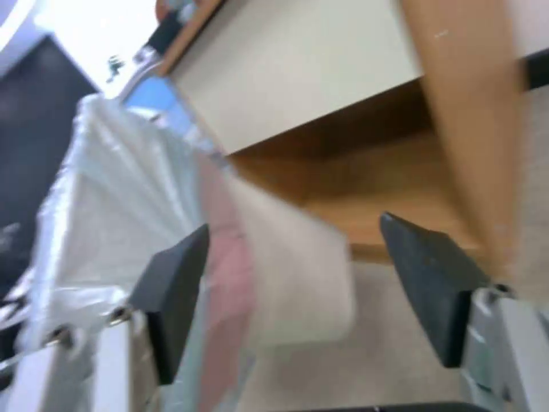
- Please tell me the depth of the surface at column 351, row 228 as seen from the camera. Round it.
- around 0.53 m
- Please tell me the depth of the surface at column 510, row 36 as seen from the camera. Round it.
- around 0.48 m
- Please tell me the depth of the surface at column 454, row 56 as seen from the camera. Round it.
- around 0.31 m
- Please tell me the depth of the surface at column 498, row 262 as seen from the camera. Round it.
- around 0.38 m
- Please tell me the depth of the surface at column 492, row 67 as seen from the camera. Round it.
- around 0.40 m
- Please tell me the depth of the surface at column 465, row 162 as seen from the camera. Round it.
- around 0.32 m
